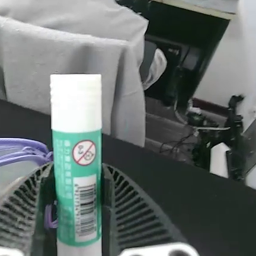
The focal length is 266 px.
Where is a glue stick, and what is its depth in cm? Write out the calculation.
Location: (76, 165)
Edge pixels: (54, 172), (101, 172)
Apparent size = 101 - 54 = 47 px
Real size ≈ 2.2 cm
Distance = focal length * real size / apparent size = 266 * 2.2 / 47 = 12.5 cm
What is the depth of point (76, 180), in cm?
12.2
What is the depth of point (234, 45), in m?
1.570
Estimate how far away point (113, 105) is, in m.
0.643
